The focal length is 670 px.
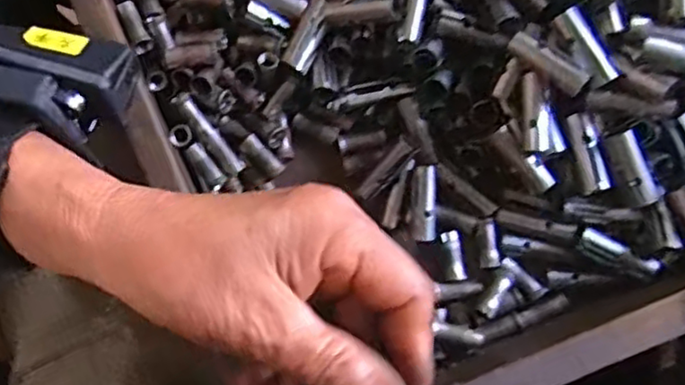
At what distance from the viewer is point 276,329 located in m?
0.22

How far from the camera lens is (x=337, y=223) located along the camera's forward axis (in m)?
0.22

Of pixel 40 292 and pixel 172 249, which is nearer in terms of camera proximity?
pixel 172 249

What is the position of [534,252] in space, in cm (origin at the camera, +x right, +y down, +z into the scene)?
(9.4, 3.0, 34.2)

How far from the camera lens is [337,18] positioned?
326 millimetres

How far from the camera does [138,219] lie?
22.3cm

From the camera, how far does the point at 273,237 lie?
0.722ft

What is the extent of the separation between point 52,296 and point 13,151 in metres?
0.13

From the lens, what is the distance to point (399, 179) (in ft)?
1.12

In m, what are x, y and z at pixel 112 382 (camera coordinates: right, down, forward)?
(-0.120, 0.099, 0.336)

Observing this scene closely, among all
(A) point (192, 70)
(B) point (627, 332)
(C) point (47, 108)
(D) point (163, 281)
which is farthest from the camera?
(A) point (192, 70)

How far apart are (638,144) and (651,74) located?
0.107ft

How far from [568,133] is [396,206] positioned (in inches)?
3.41

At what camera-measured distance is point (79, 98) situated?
255mm

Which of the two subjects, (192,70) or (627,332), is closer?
(627,332)

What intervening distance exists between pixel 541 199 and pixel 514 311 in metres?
0.06

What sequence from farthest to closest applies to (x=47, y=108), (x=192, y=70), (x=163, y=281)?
(x=192, y=70), (x=47, y=108), (x=163, y=281)

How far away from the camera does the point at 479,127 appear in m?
0.34

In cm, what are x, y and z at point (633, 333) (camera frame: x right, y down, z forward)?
(12.1, 5.9, 29.4)

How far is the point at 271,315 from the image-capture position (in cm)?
21.9

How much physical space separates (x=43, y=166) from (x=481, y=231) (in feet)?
0.69

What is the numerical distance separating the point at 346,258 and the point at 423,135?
0.447 feet

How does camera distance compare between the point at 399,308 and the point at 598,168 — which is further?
the point at 598,168
